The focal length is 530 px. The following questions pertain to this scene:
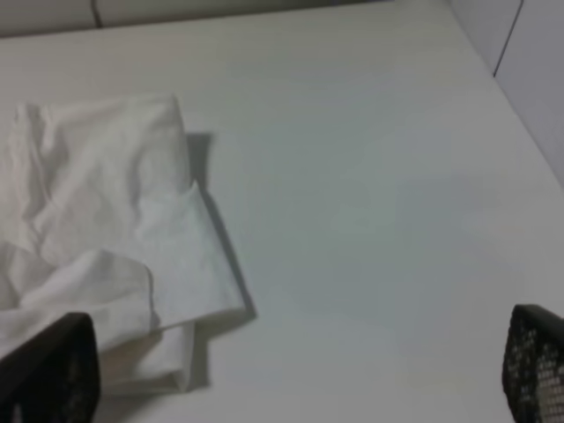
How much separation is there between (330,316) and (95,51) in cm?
44.3

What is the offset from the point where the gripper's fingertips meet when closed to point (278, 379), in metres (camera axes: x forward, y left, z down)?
(0.258, 0.005, 0.086)

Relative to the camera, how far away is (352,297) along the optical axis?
416 millimetres

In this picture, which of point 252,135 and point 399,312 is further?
point 252,135

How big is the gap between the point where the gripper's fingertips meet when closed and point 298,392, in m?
0.27

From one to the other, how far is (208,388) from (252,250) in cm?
12.0

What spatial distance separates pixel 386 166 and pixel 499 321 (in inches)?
6.85

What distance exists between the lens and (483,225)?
0.45 metres

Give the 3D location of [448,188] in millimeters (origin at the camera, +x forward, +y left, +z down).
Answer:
(482, -153, -24)

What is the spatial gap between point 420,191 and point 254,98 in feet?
0.69

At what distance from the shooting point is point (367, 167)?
0.50m

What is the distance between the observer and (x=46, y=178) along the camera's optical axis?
0.47 m

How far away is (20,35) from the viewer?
695mm

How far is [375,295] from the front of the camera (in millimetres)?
416

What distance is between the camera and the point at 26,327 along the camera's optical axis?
350 millimetres

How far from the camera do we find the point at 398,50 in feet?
2.01

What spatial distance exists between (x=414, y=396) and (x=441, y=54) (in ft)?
1.30

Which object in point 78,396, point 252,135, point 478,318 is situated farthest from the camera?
point 252,135

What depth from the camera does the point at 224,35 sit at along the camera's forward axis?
2.125 ft

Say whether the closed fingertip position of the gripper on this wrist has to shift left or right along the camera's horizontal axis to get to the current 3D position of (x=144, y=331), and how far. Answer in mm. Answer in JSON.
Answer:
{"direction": "left", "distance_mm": 97}

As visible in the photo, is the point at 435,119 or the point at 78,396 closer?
the point at 78,396

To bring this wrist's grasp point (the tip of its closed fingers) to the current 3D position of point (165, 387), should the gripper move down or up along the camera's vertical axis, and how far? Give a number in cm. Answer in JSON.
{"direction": "down", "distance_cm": 8.7}

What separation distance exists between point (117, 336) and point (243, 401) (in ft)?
0.32

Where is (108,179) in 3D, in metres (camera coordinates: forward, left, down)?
(0.467, 0.150, -0.031)

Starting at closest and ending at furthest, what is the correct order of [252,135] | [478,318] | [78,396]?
1. [78,396]
2. [478,318]
3. [252,135]

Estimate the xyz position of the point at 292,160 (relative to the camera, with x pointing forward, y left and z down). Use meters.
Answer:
(0.512, -0.012, -0.052)

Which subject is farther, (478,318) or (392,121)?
(392,121)
